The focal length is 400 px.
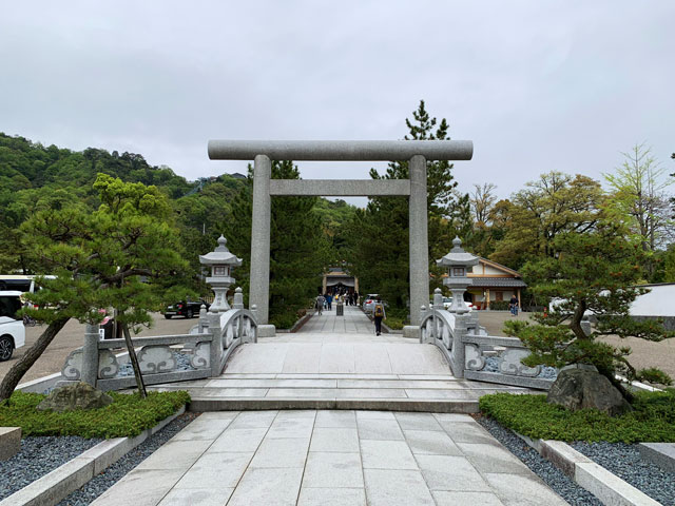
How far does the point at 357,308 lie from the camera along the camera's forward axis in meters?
37.7

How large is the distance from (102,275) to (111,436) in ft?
6.82

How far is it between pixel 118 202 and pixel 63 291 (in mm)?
31290

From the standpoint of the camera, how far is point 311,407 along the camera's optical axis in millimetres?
5855

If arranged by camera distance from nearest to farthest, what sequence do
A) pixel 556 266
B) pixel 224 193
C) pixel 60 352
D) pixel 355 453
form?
pixel 355 453 → pixel 556 266 → pixel 60 352 → pixel 224 193

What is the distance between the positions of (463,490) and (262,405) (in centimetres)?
328

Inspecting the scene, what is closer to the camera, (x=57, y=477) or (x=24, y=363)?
(x=57, y=477)

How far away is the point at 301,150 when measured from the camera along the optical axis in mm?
12781

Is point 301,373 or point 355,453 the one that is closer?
point 355,453

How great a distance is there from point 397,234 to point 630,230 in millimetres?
20329

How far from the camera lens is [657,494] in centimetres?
311

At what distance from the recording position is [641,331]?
4.63 metres

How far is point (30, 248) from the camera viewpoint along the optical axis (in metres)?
4.75

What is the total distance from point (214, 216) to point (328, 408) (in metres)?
47.8

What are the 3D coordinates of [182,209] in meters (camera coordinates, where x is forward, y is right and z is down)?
(50.22, -19.28, -5.46)

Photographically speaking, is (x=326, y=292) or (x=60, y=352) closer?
(x=60, y=352)

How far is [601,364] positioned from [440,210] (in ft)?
39.4

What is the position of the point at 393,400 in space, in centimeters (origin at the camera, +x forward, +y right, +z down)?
(592, 83, 216)

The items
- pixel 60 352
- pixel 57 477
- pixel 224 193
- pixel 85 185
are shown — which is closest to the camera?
pixel 57 477

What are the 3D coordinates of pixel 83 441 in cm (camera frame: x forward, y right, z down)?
(411, -259, 192)

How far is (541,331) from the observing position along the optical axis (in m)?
4.86

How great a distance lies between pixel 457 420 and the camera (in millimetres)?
5504

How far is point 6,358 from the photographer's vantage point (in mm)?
10398
